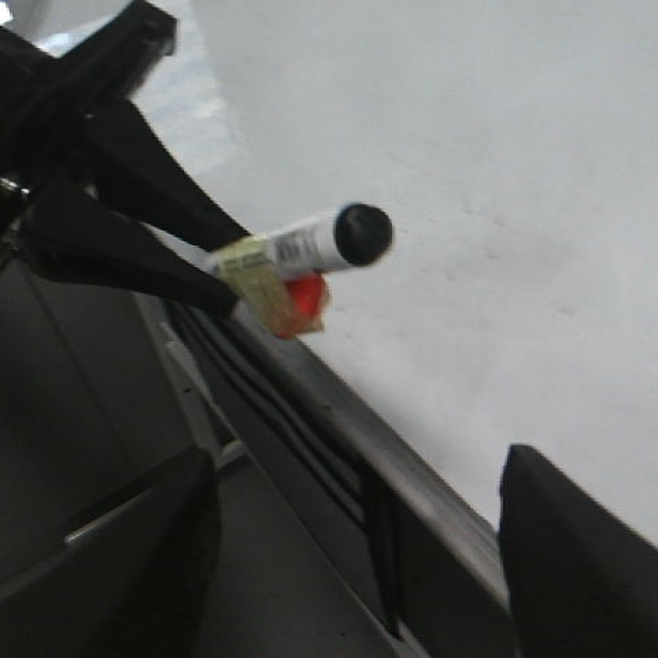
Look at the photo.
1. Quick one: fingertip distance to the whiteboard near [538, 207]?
19.0 cm
